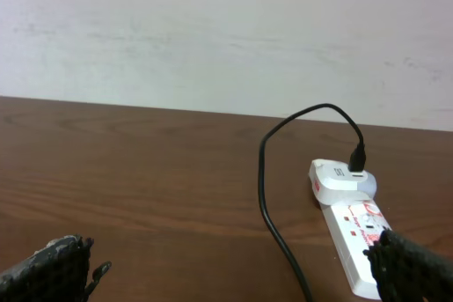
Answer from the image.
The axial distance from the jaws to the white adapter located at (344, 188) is 21.3 cm.
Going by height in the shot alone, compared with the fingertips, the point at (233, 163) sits higher.
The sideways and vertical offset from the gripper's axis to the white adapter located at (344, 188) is 13.6 cm to the right and 9.8 cm down.
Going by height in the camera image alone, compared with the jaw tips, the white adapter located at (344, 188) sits higher.
